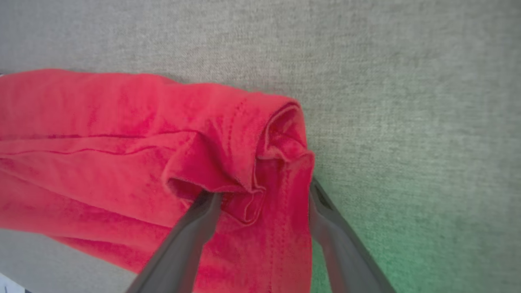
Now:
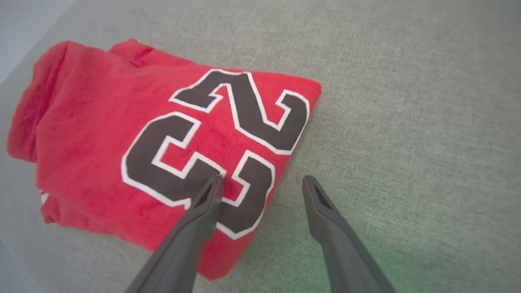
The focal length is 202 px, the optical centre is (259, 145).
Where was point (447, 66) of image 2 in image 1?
out of view
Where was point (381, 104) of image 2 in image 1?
[213, 28]
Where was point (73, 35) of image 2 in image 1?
out of view
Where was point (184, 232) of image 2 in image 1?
on the gripper
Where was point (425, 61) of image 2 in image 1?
out of view
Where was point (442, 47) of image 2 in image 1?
out of view
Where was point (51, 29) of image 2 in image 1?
out of view
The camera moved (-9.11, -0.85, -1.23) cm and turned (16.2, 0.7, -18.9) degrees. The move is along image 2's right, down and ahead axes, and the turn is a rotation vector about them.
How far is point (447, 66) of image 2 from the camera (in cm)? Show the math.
In image 1: out of view, so can't triangulate
Estimated depth ≈ 13.3 cm
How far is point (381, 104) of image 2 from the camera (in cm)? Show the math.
In image 1: (213, 28)
Lens distortion: small
With the camera's turn undone = (213, 28) rotated by (-16.2, -0.7, 18.9) degrees = (243, 87)
Shift in x = 243 - 381 = -138 px
Pixels from centre = 243 - 259 = -16 px
Depth = (focal length × move right - pixels from centre × move ahead) / shift = (202 × (-9.11) - (-16) × (-1.23)) / (-138) = (-1840.22 - 19.68) / (-138) = -1859.9 / (-138) = 13.5 cm
